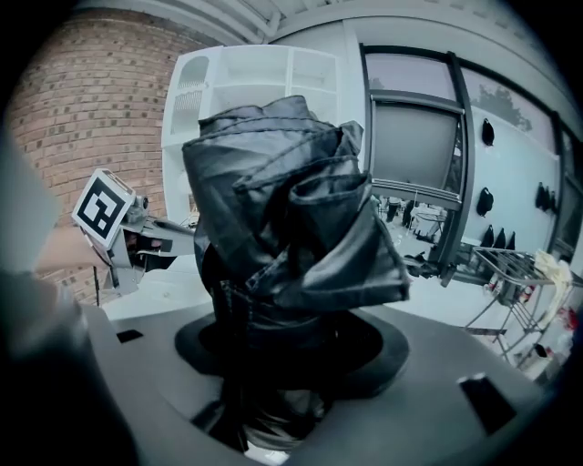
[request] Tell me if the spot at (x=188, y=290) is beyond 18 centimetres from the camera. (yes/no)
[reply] yes
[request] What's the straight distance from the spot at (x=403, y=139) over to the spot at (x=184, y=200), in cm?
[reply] Estimated: 174.4 centimetres.
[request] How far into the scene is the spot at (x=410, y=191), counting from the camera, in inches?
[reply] It's 34.8 inches away.
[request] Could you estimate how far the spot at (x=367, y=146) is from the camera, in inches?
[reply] Looks like 37.4 inches.
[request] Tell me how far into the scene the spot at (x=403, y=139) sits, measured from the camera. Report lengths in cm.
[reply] About 83.9 centimetres from the camera.
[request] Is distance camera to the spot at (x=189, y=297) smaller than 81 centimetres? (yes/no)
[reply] yes
